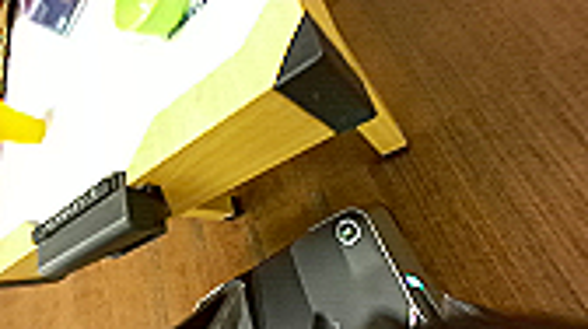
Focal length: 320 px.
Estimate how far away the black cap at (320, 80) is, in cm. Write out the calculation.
Actual size ≈ 5.3 cm
Endpoints: (296, 100), (342, 63)
Size in the image = √((342 - 296)² + (100 - 63)²) = 59 px
Distance = focal length × actual size / size in the image = 320 × 5.3 / 59 = 28.7 cm
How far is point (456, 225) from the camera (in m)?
0.855
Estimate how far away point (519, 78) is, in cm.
84.4
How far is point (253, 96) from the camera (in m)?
0.287
